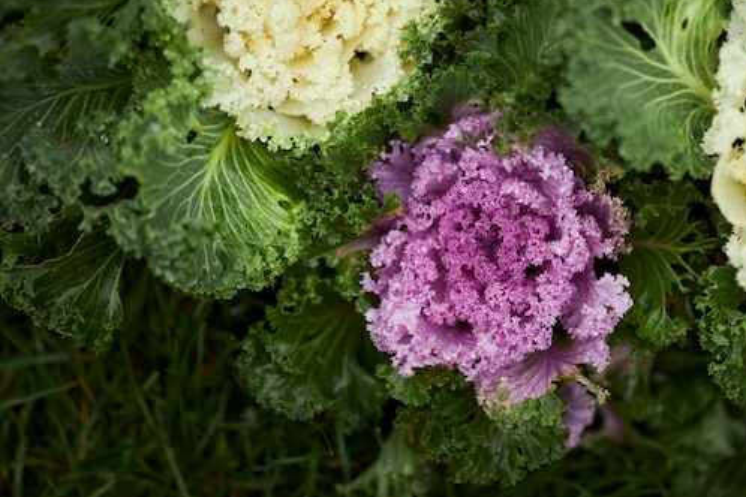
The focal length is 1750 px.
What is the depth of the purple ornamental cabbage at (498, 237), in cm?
85.2
